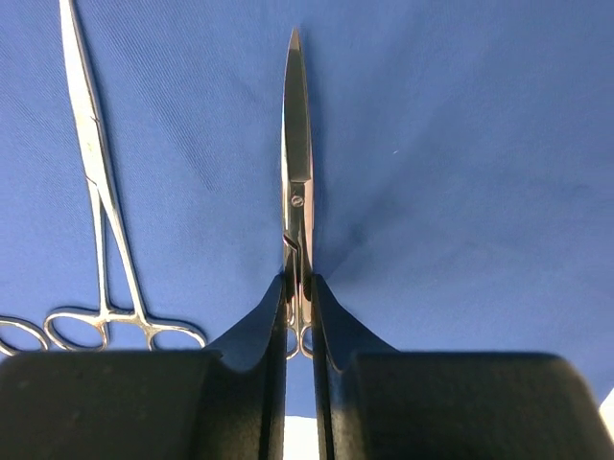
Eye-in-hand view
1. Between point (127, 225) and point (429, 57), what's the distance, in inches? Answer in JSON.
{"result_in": 4.4}
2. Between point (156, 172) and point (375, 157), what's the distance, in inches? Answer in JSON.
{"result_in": 2.7}
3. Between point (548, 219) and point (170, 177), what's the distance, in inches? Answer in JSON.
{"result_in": 5.1}
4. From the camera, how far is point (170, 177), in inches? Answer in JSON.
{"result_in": 4.7}
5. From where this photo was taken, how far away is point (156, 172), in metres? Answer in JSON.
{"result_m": 0.119}
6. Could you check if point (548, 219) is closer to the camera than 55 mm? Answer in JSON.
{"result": false}
